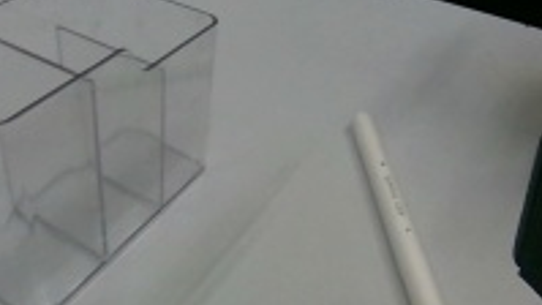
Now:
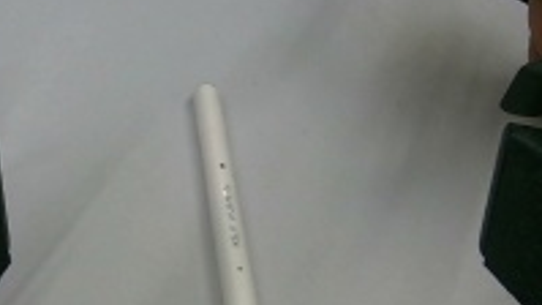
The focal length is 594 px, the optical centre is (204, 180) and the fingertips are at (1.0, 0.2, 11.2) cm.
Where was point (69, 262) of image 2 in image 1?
[267, 229]
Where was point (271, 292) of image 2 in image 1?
[434, 253]
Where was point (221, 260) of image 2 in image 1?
[390, 225]
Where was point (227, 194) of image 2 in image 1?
[389, 182]
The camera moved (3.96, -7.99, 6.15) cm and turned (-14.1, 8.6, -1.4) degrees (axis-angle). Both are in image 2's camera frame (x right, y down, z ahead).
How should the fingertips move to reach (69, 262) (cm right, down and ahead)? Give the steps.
Same point in image 1: (267, 229)
Lens distortion: small
Corrected for the turn = (267, 229) rotated by (14.1, -8.6, 1.4) degrees = (178, 82)
Disparity in y = 82 - 262 = -180 px
Pixels from centre = 82 - 180 = -98 px
Depth = (focal length · move down - pixels from centre · move ahead) / disparity = (594 · (-7.99) - (-98) · 6.15) / (-180) = (-4746.06 - (-602.7)) / (-180) = -4143.36 / (-180) = 23.0 cm
Right of the camera = (x - centre x) · depth / focal length = (69 - 204) · 23.0 / 594 = -5.2 cm
Down from the camera = (y - centre y) · depth / focal length = (262 - 180) · 23.0 / 594 = 3.2 cm
Offset = (right, down, depth) - fingertips = (-5.2, 3.2, 23.0) - (1.0, 0.2, 11.2) = (-6.2, 3.0, 11.8) cm
Between the fingers? no
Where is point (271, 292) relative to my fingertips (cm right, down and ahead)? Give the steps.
Same point in image 1: (434, 253)
Lens distortion: small
Corrected for the turn = (434, 253) rotated by (14.1, -8.6, 1.4) degrees = (336, 110)
Disparity in y = 110 - 292 = -182 px
Pixels from centre = 110 - 180 = -70 px
Depth = (focal length · move down - pixels from centre · move ahead) / disparity = (594 · (-7.99) - (-70) · 6.15) / (-182) = (-4746.06 - (-430.5)) / (-182) = -4315.56 / (-182) = 23.7 cm
Right of the camera = (x - centre x) · depth / focal length = (271 - 204) · 23.7 / 594 = 2.7 cm
Down from the camera = (y - centre y) · depth / focal length = (292 - 180) · 23.7 / 594 = 4.5 cm
Offset = (right, down, depth) - fingertips = (2.7, 4.5, 23.7) - (1.0, 0.2, 11.2) = (1.7, 4.3, 12.5) cm
Between the fingers? no
